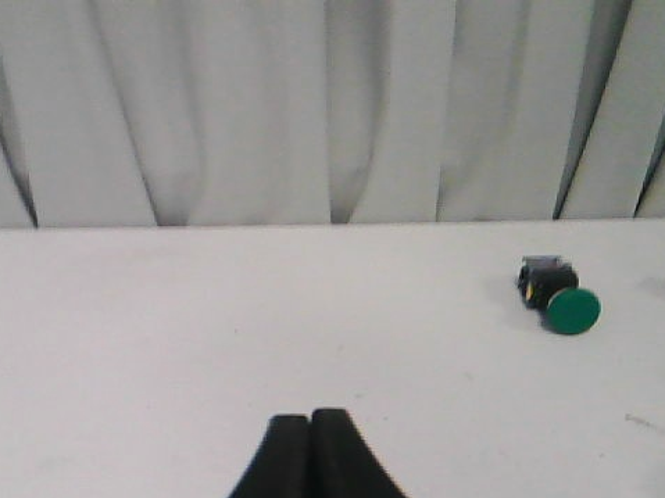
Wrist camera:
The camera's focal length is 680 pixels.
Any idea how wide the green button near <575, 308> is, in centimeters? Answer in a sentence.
The width of the green button near <575, 308> is 3.7 centimeters.
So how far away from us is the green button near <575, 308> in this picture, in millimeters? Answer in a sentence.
The range from the camera to the green button near <575, 308> is 497 millimeters.
